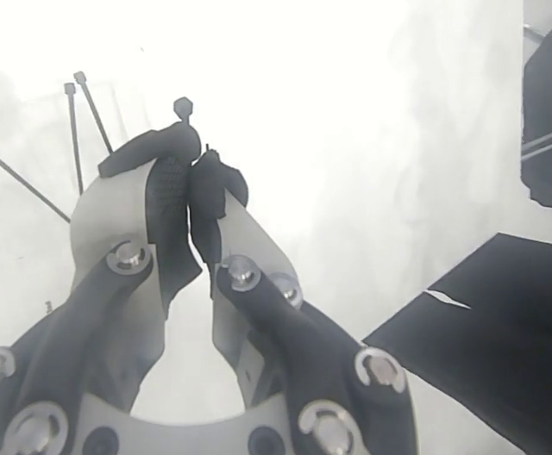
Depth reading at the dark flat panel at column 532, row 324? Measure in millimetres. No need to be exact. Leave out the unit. 669
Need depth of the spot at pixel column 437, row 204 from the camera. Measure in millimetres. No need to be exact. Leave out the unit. 444
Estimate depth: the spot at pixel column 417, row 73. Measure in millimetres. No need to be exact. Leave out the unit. 363
